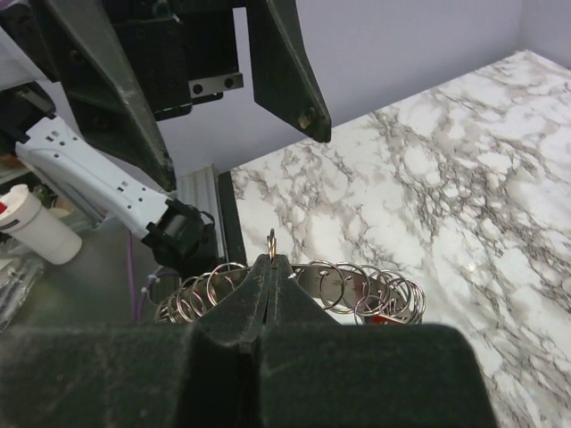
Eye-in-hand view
the surface at x=290, y=83 distance from the surface at x=371, y=184	0.491 m.
the surface at x=351, y=167 distance to camera	0.681 m.
camera distance the surface at x=371, y=184 minus the surface at x=488, y=355	0.233 m.
